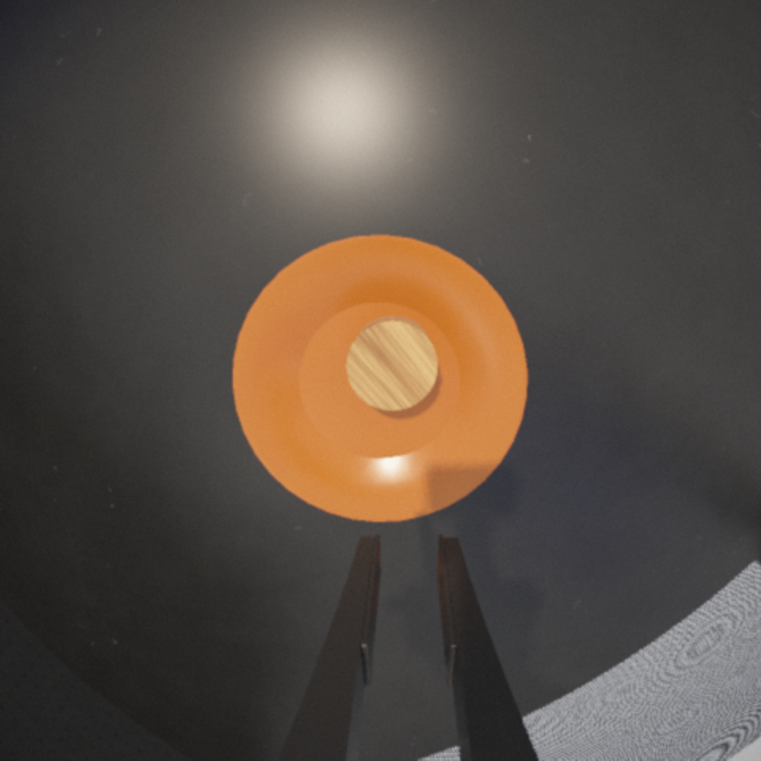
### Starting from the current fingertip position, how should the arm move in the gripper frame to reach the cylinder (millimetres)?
Left 9 mm, up 35 mm, forward 109 mm

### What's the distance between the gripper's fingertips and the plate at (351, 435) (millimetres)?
145 mm

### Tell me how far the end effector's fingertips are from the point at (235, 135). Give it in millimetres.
239 mm

